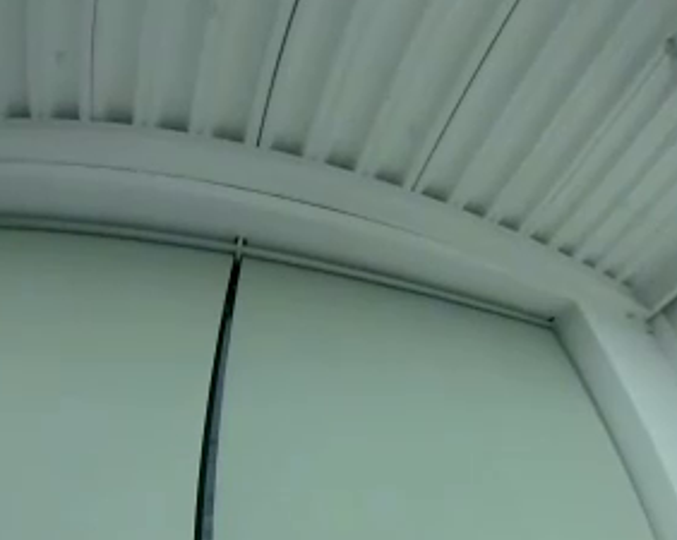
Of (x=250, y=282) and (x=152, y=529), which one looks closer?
(x=152, y=529)

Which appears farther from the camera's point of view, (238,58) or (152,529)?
(238,58)

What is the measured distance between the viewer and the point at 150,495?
706mm

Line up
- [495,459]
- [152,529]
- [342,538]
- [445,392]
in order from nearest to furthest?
[152,529]
[342,538]
[495,459]
[445,392]

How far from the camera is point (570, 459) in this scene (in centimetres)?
113.3

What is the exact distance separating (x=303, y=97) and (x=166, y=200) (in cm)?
67.1

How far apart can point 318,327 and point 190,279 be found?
50.1 centimetres

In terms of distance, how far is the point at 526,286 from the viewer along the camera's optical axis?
1738 millimetres

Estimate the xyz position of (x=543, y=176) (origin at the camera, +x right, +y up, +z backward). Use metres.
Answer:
(1.023, 0.529, -1.746)

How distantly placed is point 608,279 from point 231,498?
2564 mm

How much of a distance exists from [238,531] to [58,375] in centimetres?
67.2

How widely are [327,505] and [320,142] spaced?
1419 mm

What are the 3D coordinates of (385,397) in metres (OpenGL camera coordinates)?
(0.156, -0.422, -1.151)

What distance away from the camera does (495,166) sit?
67.61 inches

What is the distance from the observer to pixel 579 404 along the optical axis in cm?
140.8

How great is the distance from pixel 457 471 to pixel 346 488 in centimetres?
38.6

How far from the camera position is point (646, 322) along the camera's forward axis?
6.893 feet

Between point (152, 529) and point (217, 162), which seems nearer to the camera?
point (152, 529)

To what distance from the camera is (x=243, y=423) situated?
950 millimetres

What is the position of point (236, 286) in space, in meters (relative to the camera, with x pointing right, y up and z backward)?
(-0.386, -0.054, -1.380)

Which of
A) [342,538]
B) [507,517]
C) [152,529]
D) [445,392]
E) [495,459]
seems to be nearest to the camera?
[152,529]

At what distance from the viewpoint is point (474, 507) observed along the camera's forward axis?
89.2cm

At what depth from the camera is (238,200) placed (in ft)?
4.663
